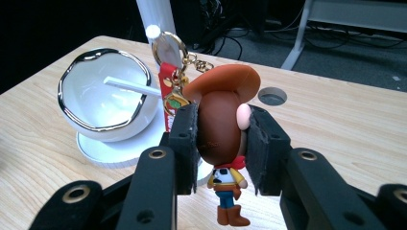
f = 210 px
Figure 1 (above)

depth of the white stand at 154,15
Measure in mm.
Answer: 130
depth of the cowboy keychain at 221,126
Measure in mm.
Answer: 95
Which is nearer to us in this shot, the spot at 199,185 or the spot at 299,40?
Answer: spot at 199,185
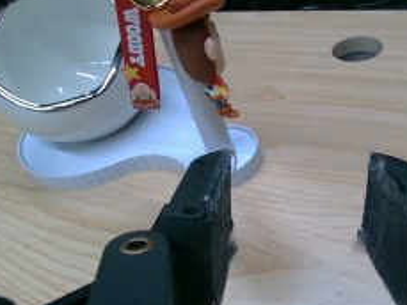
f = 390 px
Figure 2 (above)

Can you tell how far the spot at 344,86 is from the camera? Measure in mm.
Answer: 332
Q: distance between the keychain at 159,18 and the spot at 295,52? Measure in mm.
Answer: 243
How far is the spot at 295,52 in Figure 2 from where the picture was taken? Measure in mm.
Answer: 400
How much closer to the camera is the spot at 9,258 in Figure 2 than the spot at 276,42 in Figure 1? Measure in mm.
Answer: 1404
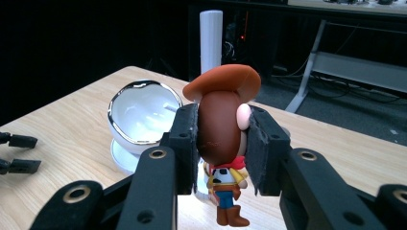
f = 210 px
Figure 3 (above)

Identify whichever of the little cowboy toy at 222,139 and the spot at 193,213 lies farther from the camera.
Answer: spot at 193,213
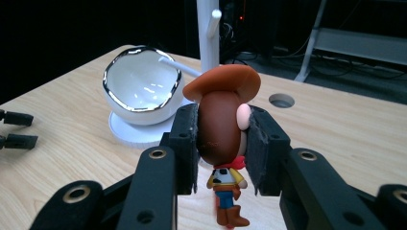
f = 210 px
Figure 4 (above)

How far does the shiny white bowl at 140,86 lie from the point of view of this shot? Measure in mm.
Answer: 395
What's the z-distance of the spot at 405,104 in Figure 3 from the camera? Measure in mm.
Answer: 1591
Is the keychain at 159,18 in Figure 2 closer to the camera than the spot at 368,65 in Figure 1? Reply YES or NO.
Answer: YES
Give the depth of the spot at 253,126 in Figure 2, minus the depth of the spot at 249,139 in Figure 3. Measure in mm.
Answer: 232
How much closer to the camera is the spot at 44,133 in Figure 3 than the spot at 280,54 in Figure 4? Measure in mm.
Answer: 1505
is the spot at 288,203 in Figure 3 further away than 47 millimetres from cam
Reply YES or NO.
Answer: YES
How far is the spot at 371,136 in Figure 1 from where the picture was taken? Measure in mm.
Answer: 292
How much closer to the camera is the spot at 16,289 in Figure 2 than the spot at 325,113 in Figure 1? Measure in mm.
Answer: 55
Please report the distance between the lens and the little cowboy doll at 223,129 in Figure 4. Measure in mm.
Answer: 94
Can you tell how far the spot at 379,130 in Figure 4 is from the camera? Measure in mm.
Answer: 341
